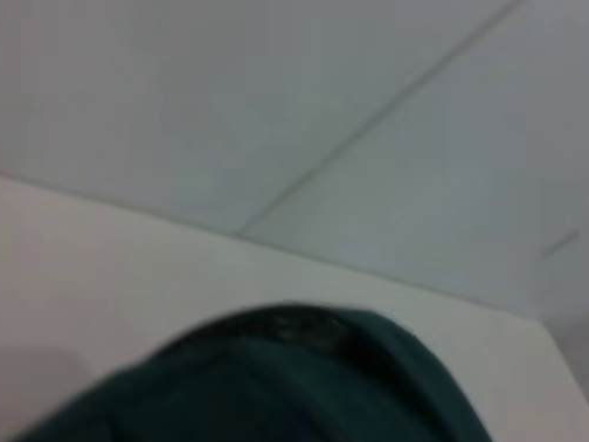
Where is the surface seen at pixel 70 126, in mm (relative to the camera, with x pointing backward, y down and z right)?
(-405, -53, -125)

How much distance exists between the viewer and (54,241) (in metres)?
0.421

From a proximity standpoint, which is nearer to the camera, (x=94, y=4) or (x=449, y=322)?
(x=94, y=4)

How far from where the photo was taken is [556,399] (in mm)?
855

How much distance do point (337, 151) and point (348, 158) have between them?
1.5cm

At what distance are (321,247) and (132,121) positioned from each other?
9.70 inches

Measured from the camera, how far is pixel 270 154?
481 millimetres

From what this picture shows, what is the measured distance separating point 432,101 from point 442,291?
0.345 meters

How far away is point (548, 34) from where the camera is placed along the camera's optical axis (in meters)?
0.462

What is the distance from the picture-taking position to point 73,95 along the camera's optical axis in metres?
0.386

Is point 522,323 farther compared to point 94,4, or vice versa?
point 522,323

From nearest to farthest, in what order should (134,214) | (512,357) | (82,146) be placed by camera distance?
(82,146), (134,214), (512,357)

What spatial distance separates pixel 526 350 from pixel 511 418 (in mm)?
151

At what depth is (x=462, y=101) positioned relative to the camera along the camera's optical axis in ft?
1.622

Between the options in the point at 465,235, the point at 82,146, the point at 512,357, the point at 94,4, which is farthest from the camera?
the point at 512,357

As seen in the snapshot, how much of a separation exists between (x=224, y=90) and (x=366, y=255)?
0.284 meters

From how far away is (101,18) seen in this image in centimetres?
35.0

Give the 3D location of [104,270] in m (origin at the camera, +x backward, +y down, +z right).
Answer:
(-0.437, 0.030, -0.115)

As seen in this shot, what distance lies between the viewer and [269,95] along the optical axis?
0.431 meters

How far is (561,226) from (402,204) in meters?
0.229

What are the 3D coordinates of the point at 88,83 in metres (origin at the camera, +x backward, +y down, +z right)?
(-0.382, -0.073, -0.109)

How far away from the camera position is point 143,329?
0.434 meters

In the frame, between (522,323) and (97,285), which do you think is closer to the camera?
(97,285)
